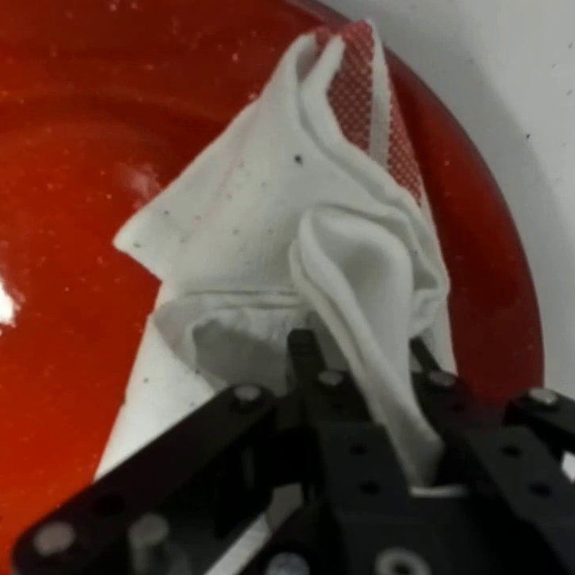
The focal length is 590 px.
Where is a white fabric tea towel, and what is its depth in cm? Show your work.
Pixel: (284, 234)
Edges: (115, 244), (440, 254)
Apparent size = sqrt((440 - 115)**2 + (254 - 244)**2) = 325 px
Physical size ~ 9.0 cm
Distance = focal length * physical size / apparent size = 590 * 9.0 / 325 = 16.3 cm
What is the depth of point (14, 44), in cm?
15.6
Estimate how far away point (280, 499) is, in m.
0.12
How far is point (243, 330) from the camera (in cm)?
15.4
